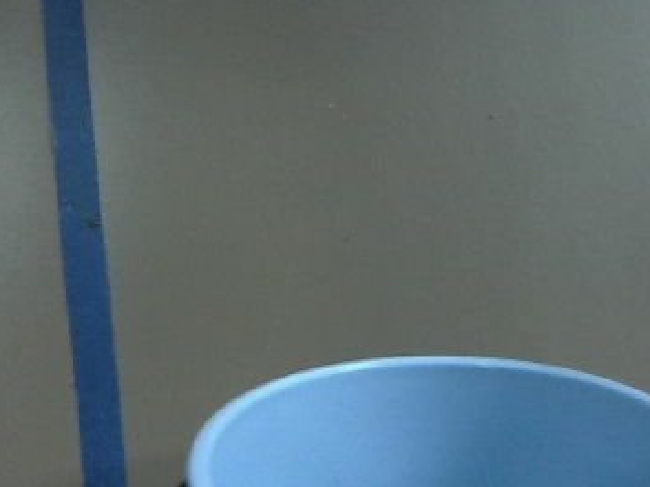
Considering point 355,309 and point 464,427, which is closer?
point 464,427

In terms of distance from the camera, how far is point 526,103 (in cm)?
22.3

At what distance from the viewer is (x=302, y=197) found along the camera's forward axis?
0.22 m

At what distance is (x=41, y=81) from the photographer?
211 mm

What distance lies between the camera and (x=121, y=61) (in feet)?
0.70

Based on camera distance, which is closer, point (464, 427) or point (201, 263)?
point (464, 427)

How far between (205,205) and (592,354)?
108 millimetres

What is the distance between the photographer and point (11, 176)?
20.9 cm

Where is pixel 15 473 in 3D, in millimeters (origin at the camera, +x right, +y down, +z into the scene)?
(-72, 54, 205)

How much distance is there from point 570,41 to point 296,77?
7.6 centimetres

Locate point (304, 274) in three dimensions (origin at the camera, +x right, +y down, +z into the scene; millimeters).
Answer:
(-5, 8, 215)

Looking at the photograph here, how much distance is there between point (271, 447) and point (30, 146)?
0.11 meters

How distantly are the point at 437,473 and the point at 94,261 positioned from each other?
0.11 meters

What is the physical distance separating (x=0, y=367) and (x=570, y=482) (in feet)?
0.44

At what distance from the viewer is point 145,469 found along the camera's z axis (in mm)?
208

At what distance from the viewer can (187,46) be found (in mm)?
215

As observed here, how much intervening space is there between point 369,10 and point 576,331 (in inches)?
3.96

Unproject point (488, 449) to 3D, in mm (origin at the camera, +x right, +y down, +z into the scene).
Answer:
(28, 35, 143)

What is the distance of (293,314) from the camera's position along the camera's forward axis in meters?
0.21

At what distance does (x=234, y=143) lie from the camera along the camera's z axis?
0.21 metres
